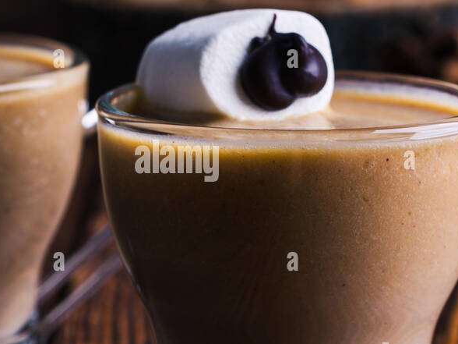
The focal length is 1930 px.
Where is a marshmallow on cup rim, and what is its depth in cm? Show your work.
Location: (218, 63)
Endpoints: (137, 75), (329, 53)
Apparent size = √((329 − 137)² + (75 − 53)²) = 193 px
Physical size ≈ 4.1 cm
Depth = focal length × physical size ÷ apparent size = 1930 × 4.1 ÷ 193 = 41.0 cm
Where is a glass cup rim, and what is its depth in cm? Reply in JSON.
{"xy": [372, 134], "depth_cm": 38.2}
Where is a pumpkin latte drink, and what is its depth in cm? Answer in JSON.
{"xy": [292, 245], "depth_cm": 38.6}
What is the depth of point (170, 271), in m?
0.40
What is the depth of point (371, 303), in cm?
39.6
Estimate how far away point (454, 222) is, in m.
0.40
